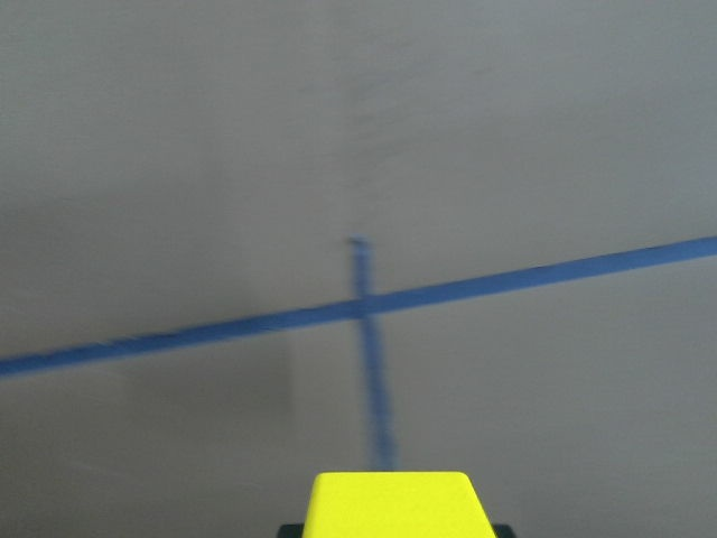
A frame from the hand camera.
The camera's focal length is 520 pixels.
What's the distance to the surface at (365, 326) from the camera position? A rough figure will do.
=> Estimated at 27 centimetres.
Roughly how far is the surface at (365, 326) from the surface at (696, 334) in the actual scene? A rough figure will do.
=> About 17 centimetres, straight-line.
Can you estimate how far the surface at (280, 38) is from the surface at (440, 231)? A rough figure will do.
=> About 13 centimetres, straight-line.
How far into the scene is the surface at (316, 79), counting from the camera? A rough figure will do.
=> Looks like 27 centimetres.
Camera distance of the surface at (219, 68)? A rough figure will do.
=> Its depth is about 27 centimetres.
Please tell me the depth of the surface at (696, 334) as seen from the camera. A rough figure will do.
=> Depth: 27 centimetres.
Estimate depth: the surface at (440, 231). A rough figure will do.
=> Its depth is about 27 centimetres.
